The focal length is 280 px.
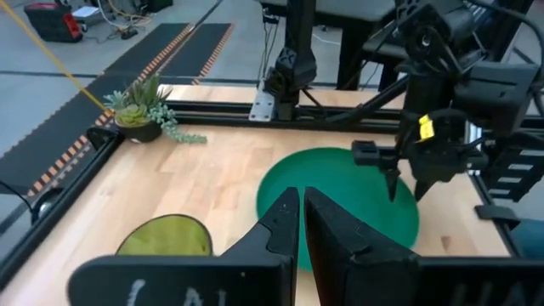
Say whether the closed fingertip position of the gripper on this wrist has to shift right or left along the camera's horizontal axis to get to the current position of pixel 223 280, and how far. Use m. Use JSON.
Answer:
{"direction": "left", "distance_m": 0.017}

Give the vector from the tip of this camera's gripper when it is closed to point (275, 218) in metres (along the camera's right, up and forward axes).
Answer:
(-0.010, 0.002, -0.032)

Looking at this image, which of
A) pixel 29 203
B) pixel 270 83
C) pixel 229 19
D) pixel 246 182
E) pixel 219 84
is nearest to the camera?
pixel 246 182

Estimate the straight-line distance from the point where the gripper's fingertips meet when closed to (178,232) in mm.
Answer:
208

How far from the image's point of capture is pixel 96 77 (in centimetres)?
258.3

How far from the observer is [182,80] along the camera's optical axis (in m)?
2.490

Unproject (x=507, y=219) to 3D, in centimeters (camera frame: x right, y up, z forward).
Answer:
(37.1, -10.2, 43.3)

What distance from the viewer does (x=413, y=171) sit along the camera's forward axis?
1.192ft

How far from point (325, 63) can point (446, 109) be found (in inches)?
88.56

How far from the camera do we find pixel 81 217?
18.50 inches

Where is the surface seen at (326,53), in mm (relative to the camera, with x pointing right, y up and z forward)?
(492, 955, 2576)

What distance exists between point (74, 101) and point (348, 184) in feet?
8.531

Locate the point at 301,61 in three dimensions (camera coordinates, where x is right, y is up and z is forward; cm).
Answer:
(5.2, 18.3, 53.5)

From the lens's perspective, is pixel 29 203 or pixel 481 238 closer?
pixel 481 238

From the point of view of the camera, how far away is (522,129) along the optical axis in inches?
22.74

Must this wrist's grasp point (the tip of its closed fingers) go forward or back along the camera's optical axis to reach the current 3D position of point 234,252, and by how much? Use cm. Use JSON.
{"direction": "back", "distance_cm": 5.0}

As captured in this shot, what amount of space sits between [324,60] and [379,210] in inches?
88.45

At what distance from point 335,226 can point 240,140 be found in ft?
1.788

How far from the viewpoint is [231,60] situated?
9.037ft

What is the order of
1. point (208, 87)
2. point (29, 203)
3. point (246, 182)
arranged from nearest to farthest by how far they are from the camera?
point (246, 182), point (208, 87), point (29, 203)

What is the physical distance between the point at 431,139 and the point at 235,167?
0.347 metres

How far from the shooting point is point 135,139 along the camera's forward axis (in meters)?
0.590

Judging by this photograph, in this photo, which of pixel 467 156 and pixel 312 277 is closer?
pixel 467 156

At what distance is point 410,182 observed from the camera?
0.501 metres

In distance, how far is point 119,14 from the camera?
3.702 m

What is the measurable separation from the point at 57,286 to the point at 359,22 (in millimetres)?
869

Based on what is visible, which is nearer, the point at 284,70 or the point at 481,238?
the point at 481,238
